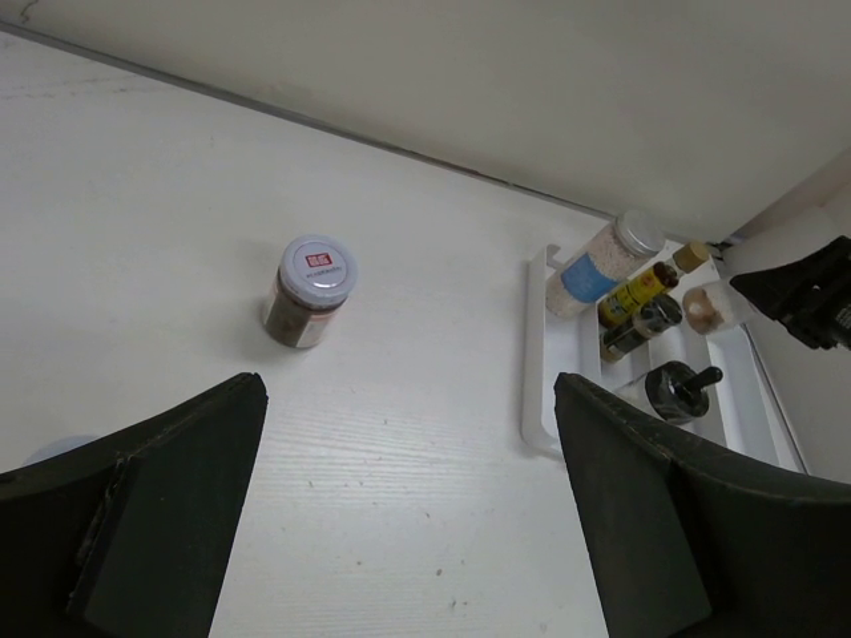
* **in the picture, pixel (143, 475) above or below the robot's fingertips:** Below.
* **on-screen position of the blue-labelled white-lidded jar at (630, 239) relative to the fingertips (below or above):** Above.
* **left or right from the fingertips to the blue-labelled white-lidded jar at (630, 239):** Right.
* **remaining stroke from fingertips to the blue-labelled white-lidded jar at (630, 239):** 321 millimeters.
